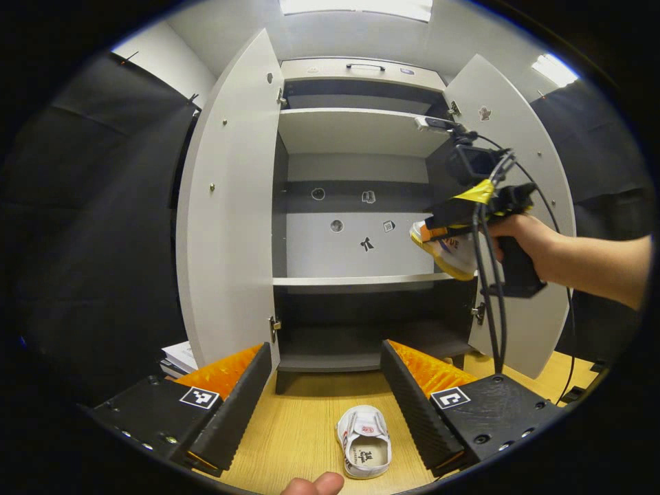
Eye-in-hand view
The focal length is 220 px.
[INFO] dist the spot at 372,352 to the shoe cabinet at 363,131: 0.65 meters.
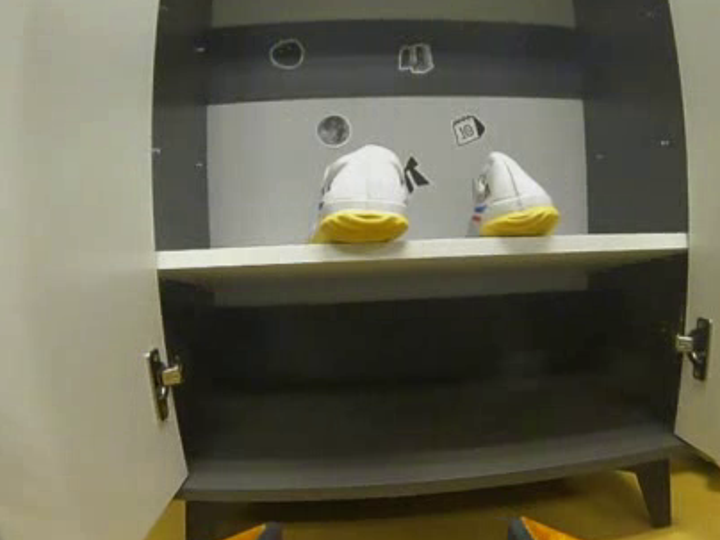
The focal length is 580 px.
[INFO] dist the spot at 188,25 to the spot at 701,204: 0.55 meters.
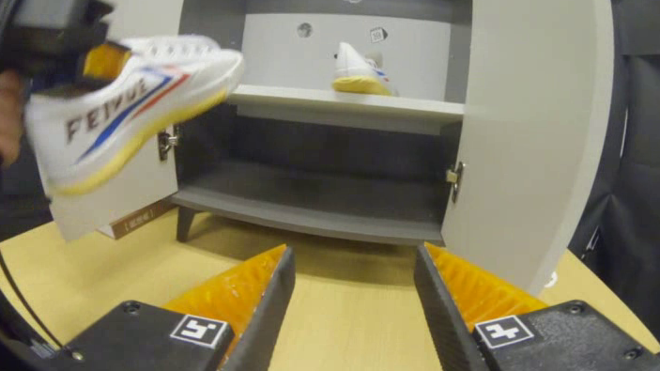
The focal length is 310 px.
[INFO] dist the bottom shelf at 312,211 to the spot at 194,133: 0.29 meters.
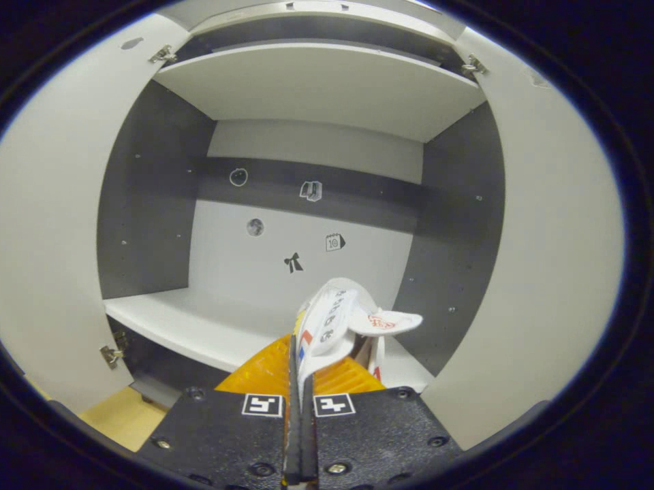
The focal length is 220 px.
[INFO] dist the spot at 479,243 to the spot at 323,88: 0.35 meters.
